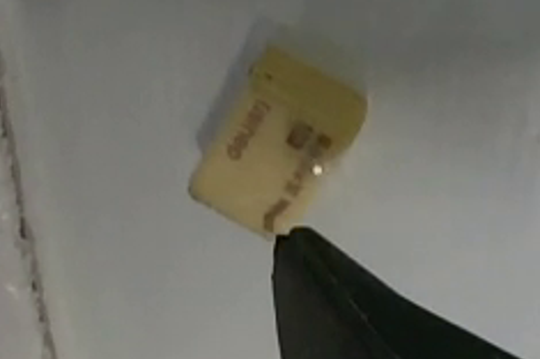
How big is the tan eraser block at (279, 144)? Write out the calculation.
Real size ≈ 3.4 cm
Edges: (237, 223), (320, 71)
Size in pixels = √((320 - 237)² + (223 - 71)²) = 173 px
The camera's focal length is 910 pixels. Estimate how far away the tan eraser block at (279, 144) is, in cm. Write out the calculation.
Distance from the camera = focal length × real size / size in pixels = 910 × 3.4 / 173 = 17.9 cm
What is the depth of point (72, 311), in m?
0.230
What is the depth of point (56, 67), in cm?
19.0
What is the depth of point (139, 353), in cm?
22.8
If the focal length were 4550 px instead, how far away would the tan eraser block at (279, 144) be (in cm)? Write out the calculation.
Distance from the camera = focal length × real size / size in pixels = 4550 × 3.4 / 173 = 89.4 cm
